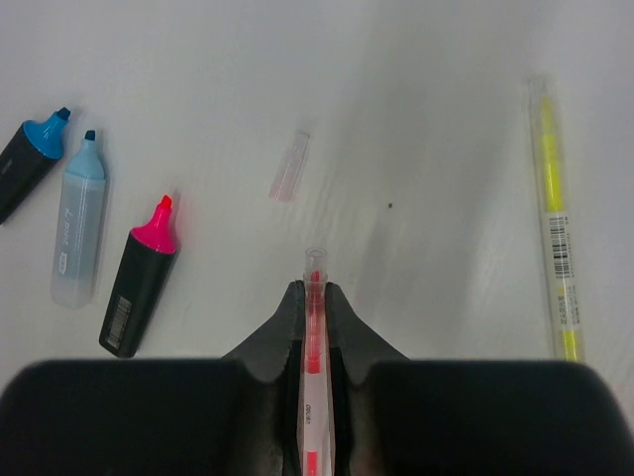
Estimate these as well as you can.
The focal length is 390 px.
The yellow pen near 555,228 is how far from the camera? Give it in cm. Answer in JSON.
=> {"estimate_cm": 15.8}
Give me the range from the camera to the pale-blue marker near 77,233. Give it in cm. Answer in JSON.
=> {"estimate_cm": 21.6}
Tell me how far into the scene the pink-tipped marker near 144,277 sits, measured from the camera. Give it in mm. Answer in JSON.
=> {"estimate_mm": 204}
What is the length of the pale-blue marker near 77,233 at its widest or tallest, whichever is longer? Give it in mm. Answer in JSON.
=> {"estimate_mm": 104}
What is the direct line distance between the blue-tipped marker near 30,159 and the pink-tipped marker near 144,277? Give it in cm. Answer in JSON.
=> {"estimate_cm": 9.7}
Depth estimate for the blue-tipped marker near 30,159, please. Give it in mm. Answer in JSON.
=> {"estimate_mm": 217}
